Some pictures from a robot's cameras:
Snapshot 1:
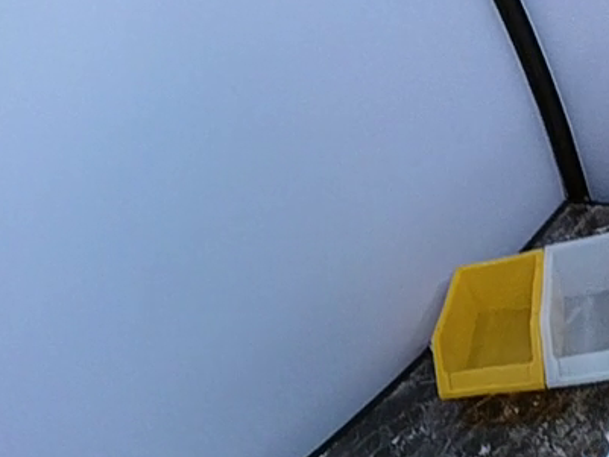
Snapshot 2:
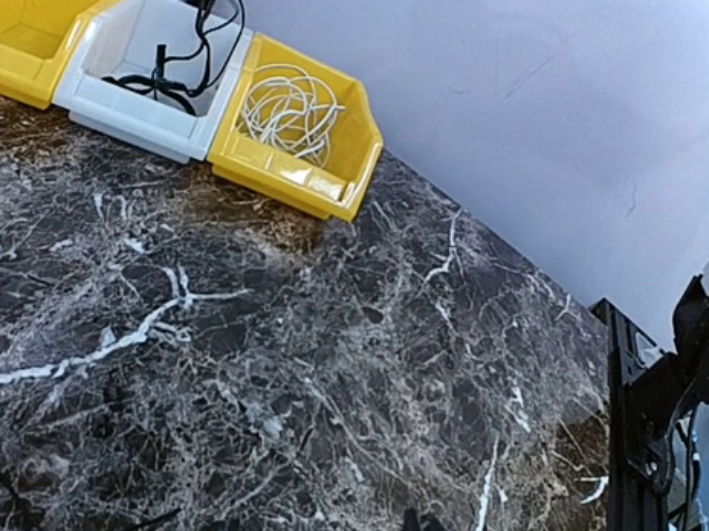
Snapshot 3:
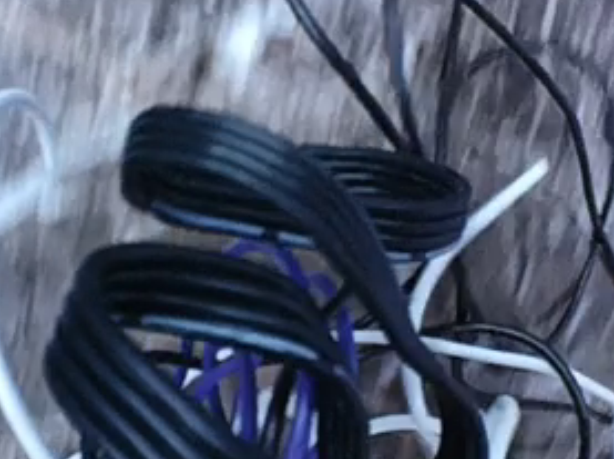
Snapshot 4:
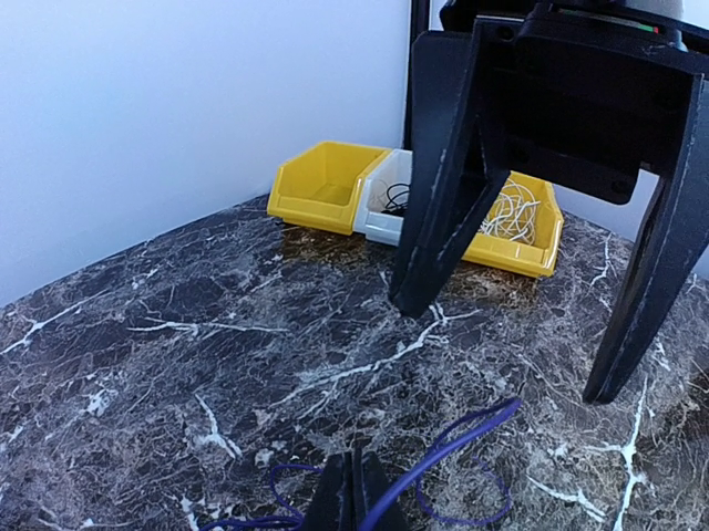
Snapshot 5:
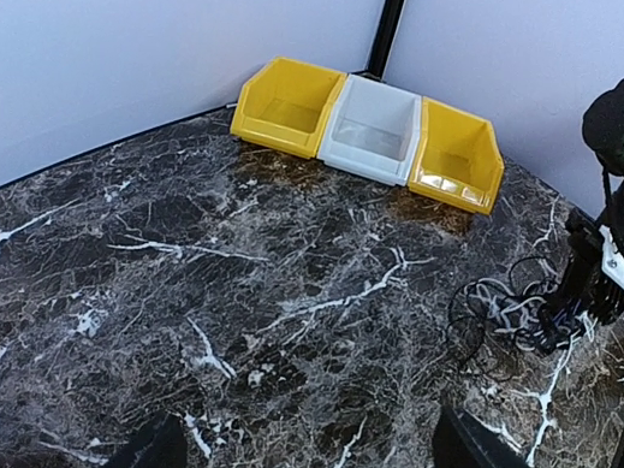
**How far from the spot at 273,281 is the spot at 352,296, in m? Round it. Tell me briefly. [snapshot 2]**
About 0.06 m.

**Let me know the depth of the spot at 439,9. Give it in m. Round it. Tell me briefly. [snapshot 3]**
0.14 m.

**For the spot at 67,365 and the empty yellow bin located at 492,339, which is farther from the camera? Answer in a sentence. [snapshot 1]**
The empty yellow bin located at 492,339 is further.

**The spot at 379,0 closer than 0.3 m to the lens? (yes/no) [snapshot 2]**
No

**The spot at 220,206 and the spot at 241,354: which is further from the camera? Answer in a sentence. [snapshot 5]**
My answer is the spot at 220,206.

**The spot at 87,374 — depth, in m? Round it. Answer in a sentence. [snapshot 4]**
Its depth is about 0.29 m.

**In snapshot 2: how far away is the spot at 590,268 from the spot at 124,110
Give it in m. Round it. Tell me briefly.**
Approximately 0.59 m.

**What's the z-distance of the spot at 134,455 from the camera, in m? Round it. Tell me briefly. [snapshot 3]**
About 0.06 m from the camera.

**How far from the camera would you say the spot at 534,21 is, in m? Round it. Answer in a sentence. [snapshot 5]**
That's 0.61 m.

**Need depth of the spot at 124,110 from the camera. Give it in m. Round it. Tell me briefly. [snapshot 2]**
Around 0.33 m.

